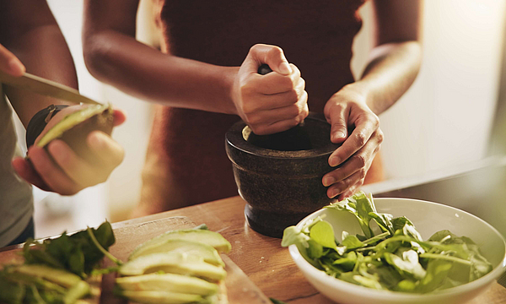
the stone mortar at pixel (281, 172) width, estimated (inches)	5.7
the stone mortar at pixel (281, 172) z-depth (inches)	26.6
